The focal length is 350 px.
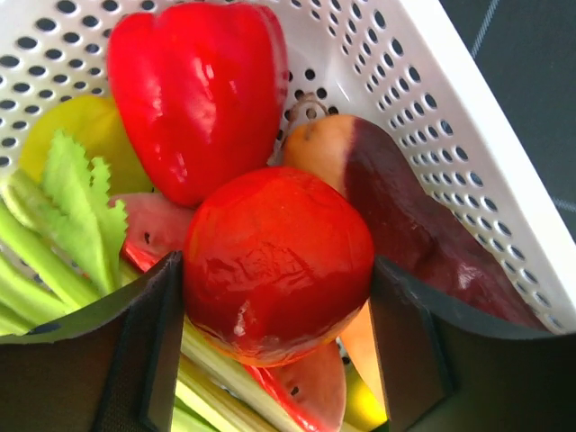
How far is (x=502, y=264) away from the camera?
142 mm

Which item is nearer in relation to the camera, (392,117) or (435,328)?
(435,328)

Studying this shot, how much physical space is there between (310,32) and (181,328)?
13.7cm

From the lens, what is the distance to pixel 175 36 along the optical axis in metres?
0.128

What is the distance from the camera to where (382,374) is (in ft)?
0.402

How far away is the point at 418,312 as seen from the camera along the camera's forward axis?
0.291 feet

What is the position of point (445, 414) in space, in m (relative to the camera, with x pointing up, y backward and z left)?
(-0.043, -0.077, -0.035)

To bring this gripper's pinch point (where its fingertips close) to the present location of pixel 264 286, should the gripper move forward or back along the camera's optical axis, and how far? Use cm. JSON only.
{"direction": "back", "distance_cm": 3.9}

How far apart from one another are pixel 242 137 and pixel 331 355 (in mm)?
113

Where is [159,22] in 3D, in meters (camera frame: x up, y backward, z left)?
(0.073, -0.131, 0.048)

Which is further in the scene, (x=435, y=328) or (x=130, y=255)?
(x=130, y=255)

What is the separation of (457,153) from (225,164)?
0.311ft

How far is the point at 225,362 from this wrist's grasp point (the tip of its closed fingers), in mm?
61

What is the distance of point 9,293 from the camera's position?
14.7 cm

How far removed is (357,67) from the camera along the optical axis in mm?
154

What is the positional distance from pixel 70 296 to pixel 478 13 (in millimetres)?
232

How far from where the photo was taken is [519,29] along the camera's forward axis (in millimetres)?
178

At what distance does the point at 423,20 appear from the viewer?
0.110 metres

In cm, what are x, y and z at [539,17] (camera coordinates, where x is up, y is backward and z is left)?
(10.1, -17.6, -12.6)

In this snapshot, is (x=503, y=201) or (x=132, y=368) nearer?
(x=132, y=368)

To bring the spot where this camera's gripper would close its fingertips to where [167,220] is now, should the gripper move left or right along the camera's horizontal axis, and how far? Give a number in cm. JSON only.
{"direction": "left", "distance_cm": 5.4}

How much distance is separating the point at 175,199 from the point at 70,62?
7.6 centimetres

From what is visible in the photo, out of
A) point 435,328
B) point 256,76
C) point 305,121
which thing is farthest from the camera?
point 305,121

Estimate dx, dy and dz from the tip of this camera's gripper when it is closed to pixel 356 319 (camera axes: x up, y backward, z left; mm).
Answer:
(-31, -20, -36)

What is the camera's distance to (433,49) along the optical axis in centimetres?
11.1

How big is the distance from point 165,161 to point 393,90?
10.0cm

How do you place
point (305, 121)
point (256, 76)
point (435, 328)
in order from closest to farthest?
point (435, 328), point (256, 76), point (305, 121)
